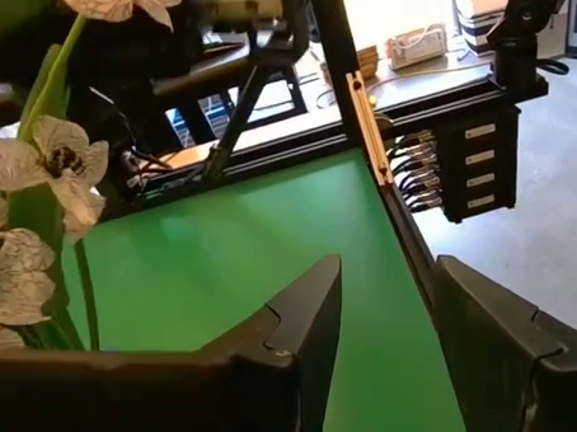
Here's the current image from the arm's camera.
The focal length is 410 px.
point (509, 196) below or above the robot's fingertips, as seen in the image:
Above.
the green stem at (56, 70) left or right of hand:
Left.
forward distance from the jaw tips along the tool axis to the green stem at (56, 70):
6.9 centimetres.
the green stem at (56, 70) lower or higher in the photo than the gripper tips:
Higher.
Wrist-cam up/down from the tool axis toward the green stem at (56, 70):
Up.
